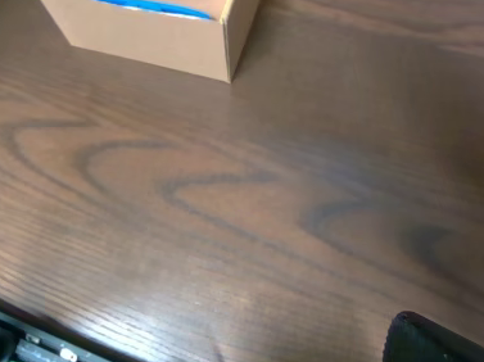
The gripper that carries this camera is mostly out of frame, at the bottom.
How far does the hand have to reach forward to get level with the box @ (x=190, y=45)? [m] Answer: 0.339 m
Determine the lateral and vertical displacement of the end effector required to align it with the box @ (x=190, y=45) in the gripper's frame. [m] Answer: 0.003 m to the right, 0.034 m up
